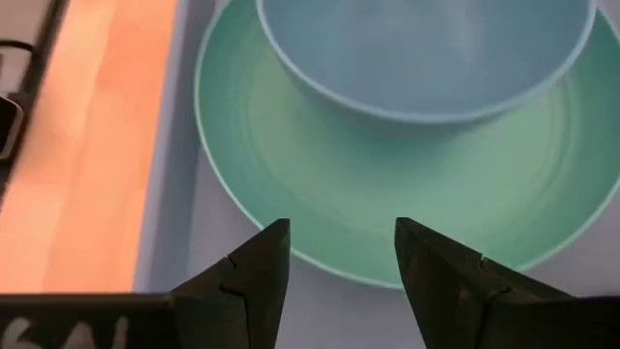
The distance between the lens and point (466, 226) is 17.3 centimetres.
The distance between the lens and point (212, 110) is 19.0 centimetres.
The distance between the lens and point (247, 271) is 6.7 centimetres.
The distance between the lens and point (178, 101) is 20.9 centimetres.
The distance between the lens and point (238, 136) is 19.6 centimetres.
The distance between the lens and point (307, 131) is 20.5 centimetres.
